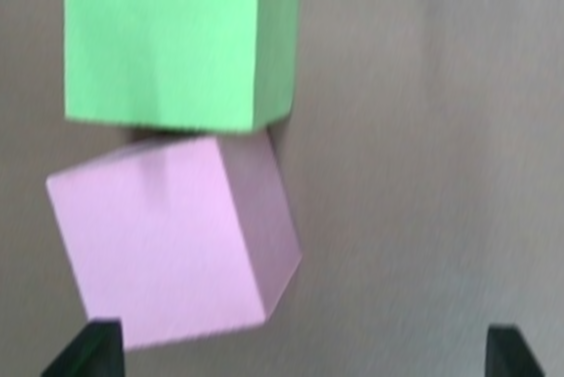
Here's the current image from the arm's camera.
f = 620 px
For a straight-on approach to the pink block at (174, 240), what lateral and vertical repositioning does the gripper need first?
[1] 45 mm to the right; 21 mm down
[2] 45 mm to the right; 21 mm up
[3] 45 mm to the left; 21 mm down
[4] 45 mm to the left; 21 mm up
[4] 45 mm to the left; 21 mm up
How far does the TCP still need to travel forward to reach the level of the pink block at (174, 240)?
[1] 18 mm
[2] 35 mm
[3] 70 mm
[2] 35 mm
